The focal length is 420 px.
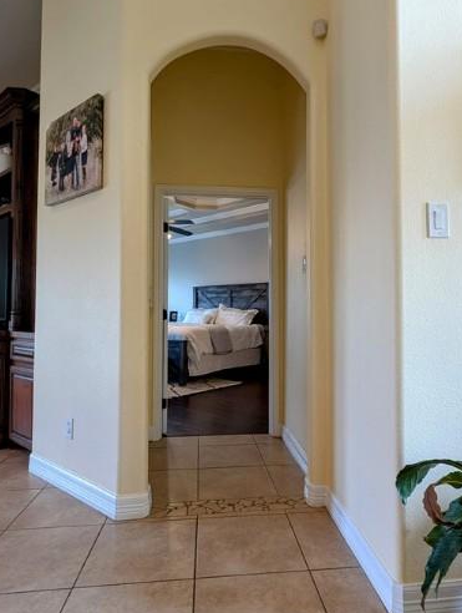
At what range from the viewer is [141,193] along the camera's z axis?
7.19 feet

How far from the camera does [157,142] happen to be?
11.2ft

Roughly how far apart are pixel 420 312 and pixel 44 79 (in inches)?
104

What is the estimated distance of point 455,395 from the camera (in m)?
1.44

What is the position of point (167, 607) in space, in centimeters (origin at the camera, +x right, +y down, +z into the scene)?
(-22, 105, 151)

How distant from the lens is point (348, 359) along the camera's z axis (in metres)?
1.94

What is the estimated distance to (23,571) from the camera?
68.4 inches

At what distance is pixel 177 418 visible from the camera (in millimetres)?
4104

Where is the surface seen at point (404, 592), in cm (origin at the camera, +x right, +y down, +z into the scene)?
(58, 96, 141)

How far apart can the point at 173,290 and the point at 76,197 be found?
6856 millimetres

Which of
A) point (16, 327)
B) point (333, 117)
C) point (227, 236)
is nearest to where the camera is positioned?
point (333, 117)

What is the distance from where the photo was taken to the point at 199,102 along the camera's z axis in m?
3.47

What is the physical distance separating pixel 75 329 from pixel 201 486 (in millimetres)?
1172

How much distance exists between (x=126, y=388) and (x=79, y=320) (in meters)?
0.53

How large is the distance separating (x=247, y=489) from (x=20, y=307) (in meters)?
2.08

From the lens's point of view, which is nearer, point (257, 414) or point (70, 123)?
point (70, 123)

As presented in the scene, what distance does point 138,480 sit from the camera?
2186mm

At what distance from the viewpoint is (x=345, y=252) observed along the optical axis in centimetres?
197

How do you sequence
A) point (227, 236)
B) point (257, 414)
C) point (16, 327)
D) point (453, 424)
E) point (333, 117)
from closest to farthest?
point (453, 424) < point (333, 117) < point (16, 327) < point (257, 414) < point (227, 236)

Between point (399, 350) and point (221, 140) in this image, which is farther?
point (221, 140)

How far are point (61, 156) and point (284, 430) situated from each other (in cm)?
251

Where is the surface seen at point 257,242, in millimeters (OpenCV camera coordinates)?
(494, -1193, 7766)
